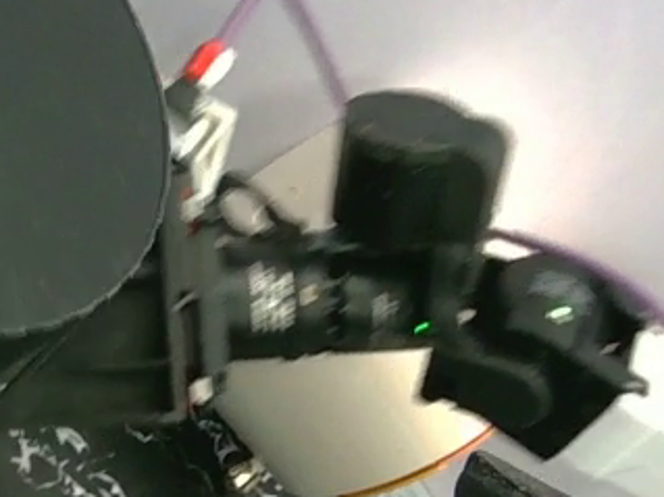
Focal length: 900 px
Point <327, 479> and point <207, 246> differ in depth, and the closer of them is point <207, 246>.
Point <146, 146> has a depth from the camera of 0.31 metres.
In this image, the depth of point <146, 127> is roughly 0.31 metres.
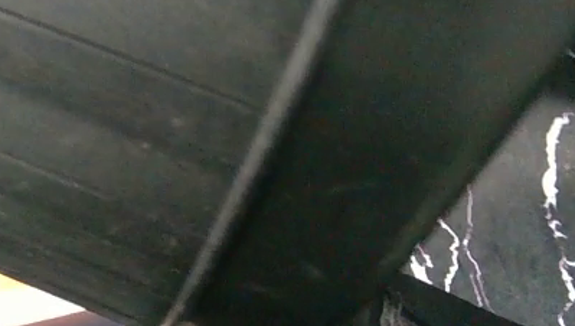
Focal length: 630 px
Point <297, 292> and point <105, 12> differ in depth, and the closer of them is point <105, 12>.
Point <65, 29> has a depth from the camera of 0.06 metres.
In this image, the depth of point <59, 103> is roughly 0.07 metres.
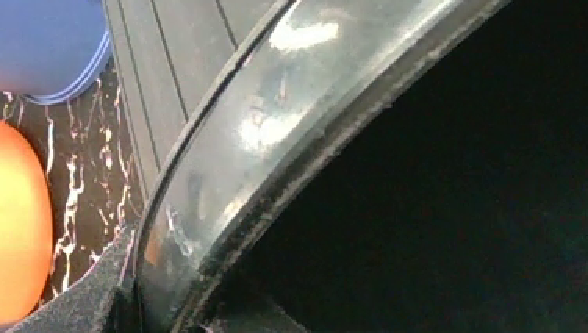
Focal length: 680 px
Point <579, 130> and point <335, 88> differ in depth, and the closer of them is point <335, 88>.
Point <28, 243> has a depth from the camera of 0.56 metres.
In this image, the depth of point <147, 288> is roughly 0.10 metres.
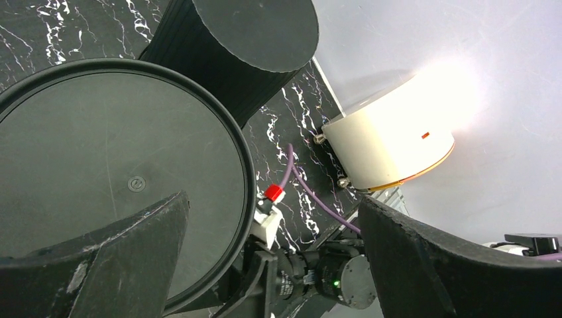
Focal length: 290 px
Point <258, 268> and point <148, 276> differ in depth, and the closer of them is point <148, 276>.
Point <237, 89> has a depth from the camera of 0.37 metres.
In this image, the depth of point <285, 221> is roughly 0.63 metres.
